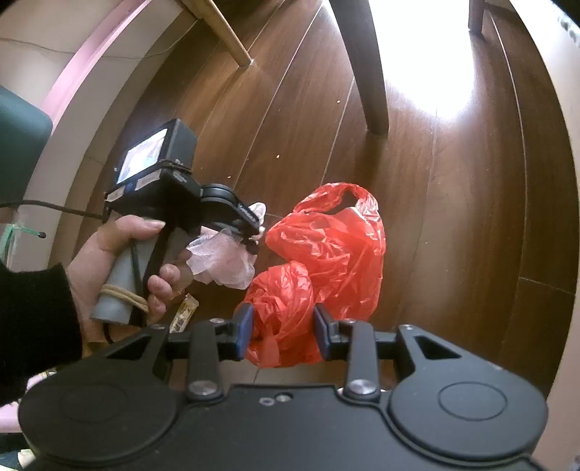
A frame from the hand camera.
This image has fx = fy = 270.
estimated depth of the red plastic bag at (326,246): 0.149 m
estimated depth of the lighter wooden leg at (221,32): 0.392 m
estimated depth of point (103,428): 0.035 m
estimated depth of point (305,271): 0.142 m
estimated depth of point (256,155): 0.421 m
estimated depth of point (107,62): 0.509 m
